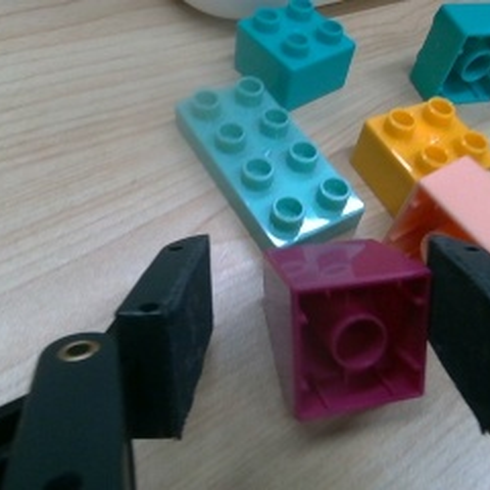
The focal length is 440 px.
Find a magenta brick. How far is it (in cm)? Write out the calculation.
Location: (348, 329)
Opposite edges: (344, 242), (373, 407)
Size in the image = sqrt((373 - 344)**2 + (407 - 242)**2) = 168 px
True size ~ 3.4 cm
Distance = focal length * true size / size in the image = 440 * 3.4 / 168 = 8.9 cm
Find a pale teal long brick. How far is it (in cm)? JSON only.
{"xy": [270, 166], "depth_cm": 12.8}
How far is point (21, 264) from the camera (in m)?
0.117
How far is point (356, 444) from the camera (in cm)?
10.5
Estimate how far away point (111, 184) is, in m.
0.135
